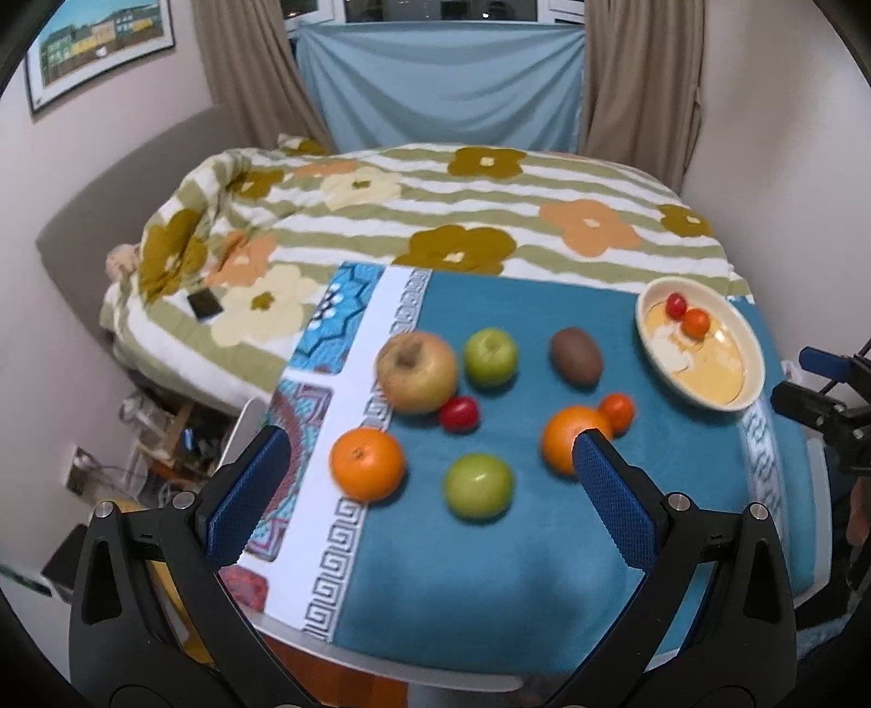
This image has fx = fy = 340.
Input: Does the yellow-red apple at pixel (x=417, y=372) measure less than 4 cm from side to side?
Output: No
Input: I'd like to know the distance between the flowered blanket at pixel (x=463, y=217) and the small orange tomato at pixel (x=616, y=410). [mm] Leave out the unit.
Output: 707
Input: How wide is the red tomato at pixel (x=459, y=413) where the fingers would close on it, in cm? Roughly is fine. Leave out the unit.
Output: 4
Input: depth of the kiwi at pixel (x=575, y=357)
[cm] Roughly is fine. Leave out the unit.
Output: 30
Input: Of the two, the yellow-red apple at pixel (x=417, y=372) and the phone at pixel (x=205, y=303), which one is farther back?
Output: phone
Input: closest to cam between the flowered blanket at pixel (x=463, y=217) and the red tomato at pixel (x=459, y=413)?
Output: red tomato
